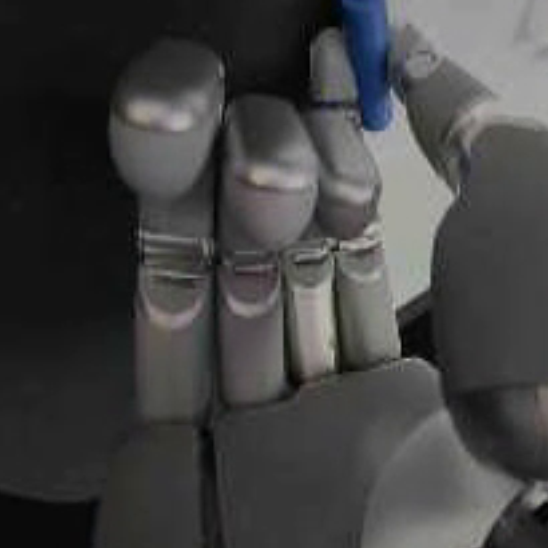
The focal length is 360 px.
Prompt: How far off is the surface at 501,68 from whoever took this picture? [centimeters] Tell me briefly.
Response: Close to 15.7 centimeters.

Prompt: In this picture, how far from the camera is the surface at 525,28? [centimeters] Tell me briefly.
Response: Looks like 13.9 centimeters.

Prompt: Camera-to-surface at 126,236 range? [centimeters] Answer in a sentence.
Response: It's 16.1 centimeters away.

